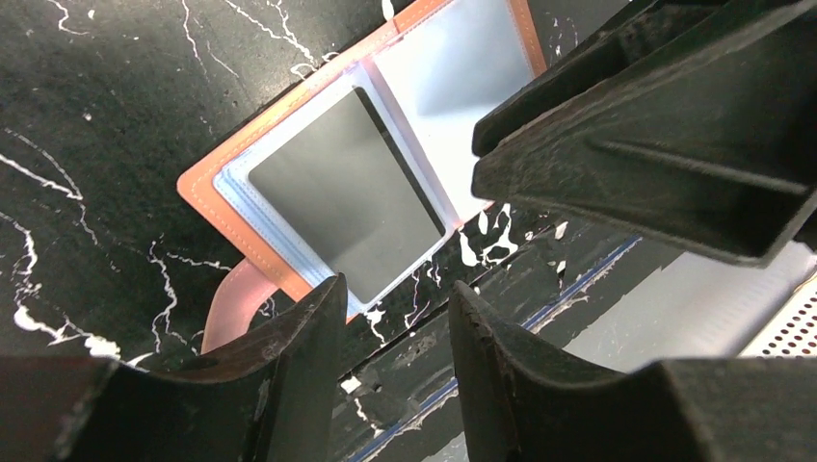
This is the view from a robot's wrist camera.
Prompt: Left or right of the gripper: the grey credit card at 335,182? Return JSON.
Response: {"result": "left"}

Prompt: What is the remaining forward travel for the fingers to reach the grey credit card at 335,182, in centimetres? Round it. Return JSON.
Response: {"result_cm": 4}

